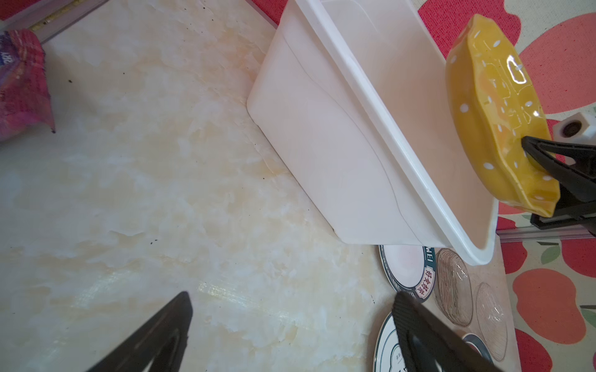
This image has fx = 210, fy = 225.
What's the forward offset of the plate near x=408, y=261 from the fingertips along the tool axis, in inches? 9.7 in
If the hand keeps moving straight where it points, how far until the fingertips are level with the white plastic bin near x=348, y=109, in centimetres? 13.5 cm
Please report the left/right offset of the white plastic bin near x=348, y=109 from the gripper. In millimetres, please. right: 50 mm
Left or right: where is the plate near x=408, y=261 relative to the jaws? right
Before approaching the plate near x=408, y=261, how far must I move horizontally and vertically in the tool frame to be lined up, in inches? right: 9.1 in and down: 9.3 in
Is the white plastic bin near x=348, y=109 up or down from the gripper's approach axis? up
